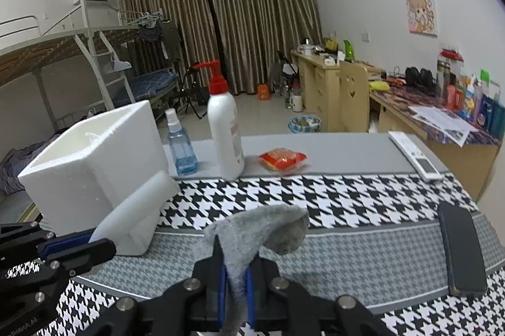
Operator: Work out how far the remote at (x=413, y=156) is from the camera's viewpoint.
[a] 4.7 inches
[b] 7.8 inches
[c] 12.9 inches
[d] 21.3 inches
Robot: c
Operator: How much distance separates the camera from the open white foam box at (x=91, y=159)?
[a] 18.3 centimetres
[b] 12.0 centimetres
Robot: a
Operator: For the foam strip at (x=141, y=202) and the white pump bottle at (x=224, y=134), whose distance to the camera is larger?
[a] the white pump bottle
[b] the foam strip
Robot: a
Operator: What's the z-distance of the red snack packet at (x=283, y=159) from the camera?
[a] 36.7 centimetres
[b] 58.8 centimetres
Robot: a
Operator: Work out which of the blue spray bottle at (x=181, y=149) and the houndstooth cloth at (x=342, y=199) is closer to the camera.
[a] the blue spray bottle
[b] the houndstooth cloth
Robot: b
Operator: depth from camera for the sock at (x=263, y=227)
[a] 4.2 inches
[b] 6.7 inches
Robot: a
